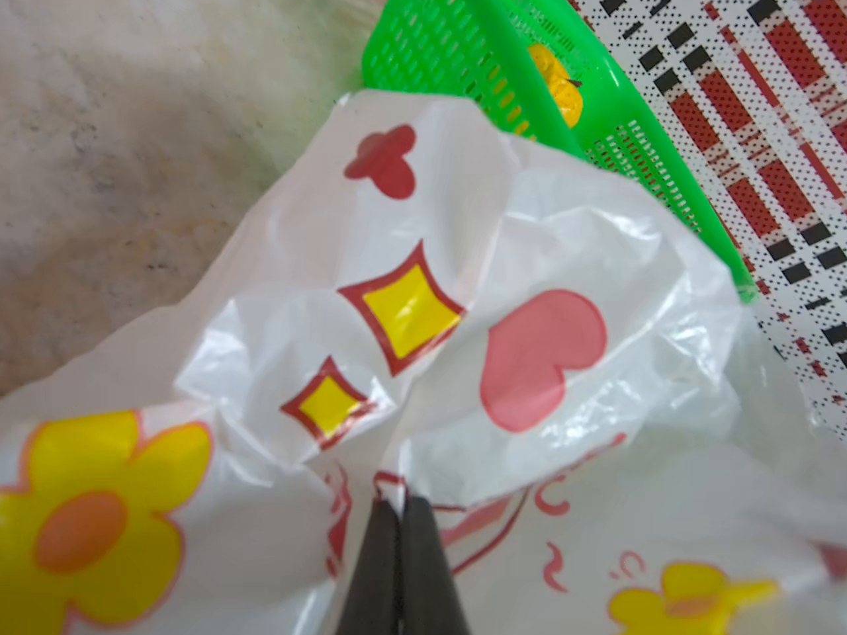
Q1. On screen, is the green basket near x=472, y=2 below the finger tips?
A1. no

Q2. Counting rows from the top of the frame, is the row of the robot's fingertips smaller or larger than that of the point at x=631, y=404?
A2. larger

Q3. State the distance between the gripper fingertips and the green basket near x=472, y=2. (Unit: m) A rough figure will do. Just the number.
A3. 0.18

